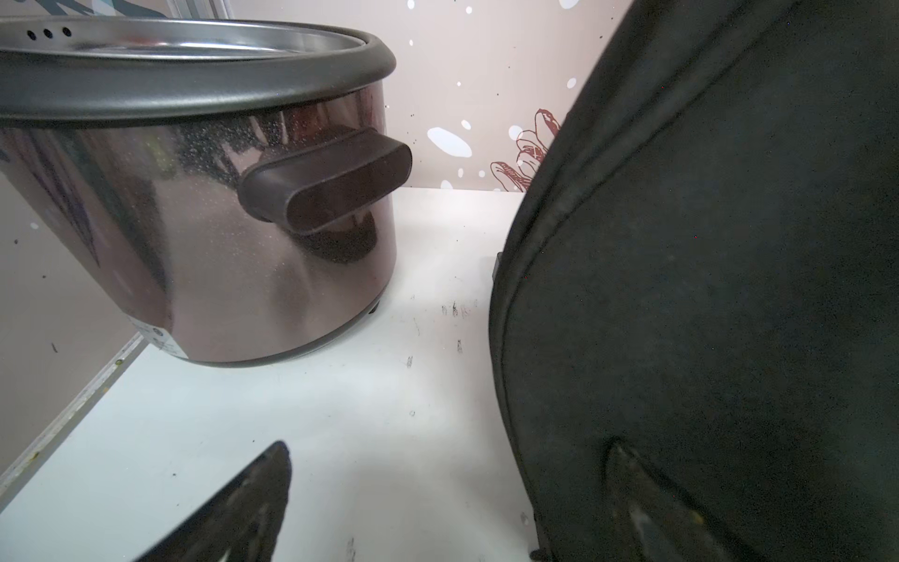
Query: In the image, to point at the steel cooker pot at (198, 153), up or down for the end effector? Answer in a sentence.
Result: Nudge it up.
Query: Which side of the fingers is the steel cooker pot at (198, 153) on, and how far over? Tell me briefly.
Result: From here, 0.096 metres to the left.
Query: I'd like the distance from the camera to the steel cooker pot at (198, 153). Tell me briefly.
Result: Estimated at 0.121 metres.
